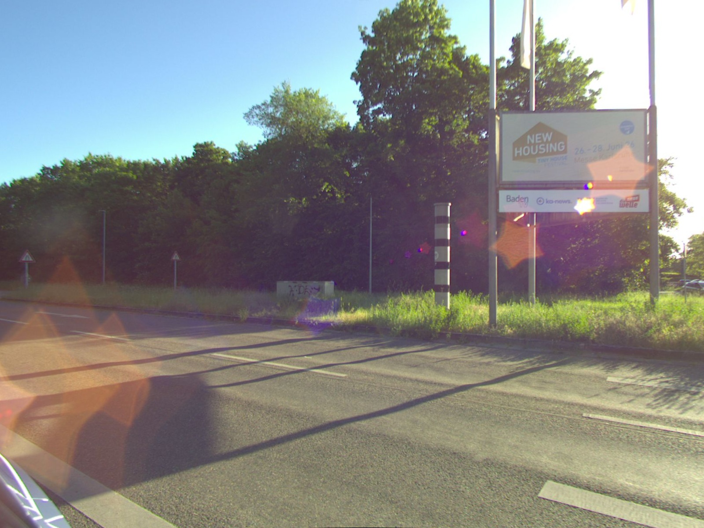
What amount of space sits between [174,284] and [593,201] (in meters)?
40.7

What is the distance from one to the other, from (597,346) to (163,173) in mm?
62078

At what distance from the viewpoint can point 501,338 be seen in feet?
27.1

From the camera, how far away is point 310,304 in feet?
45.6

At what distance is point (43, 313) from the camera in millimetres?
17812

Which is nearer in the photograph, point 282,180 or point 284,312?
point 284,312

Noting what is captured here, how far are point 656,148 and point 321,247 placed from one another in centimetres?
2513

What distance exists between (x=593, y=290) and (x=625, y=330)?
20.4 metres

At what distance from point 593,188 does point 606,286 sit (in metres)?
21.1

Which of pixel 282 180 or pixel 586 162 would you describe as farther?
pixel 282 180

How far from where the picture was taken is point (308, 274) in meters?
33.5

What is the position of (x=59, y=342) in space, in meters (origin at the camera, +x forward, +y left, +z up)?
(9.87, 6.41, -1.69)

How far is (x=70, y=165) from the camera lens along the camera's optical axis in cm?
7156

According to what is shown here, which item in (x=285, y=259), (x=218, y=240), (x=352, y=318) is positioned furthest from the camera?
(x=218, y=240)

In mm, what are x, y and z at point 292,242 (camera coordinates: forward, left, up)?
(34132, 4557, 1649)

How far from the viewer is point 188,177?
174 ft

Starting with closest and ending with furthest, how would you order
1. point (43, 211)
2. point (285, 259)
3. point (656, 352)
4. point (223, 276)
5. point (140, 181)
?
point (656, 352) → point (285, 259) → point (223, 276) → point (140, 181) → point (43, 211)

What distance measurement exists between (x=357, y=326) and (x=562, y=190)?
532 centimetres

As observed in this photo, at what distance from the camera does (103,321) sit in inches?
553

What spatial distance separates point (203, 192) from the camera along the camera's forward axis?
48623mm

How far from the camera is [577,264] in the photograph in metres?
26.4

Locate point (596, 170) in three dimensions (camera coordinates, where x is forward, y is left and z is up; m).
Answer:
(8.84, -5.03, 1.86)
